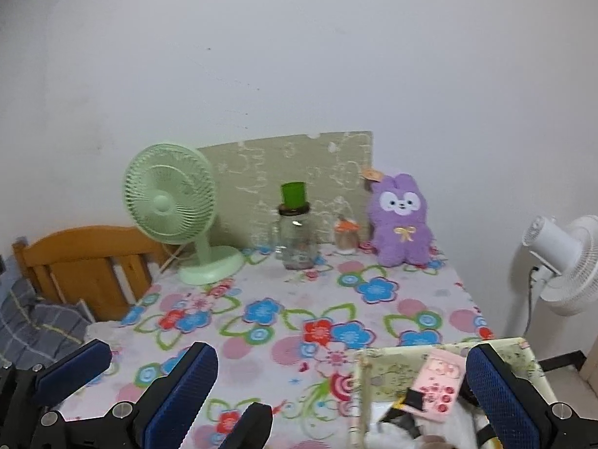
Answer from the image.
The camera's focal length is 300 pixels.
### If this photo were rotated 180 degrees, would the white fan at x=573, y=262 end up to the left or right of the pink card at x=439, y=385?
Left.

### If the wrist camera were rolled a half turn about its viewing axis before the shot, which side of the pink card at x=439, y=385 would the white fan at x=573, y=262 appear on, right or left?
Left.

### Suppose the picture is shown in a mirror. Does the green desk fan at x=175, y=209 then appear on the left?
No.

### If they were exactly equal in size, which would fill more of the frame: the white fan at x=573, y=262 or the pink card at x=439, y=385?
The pink card.

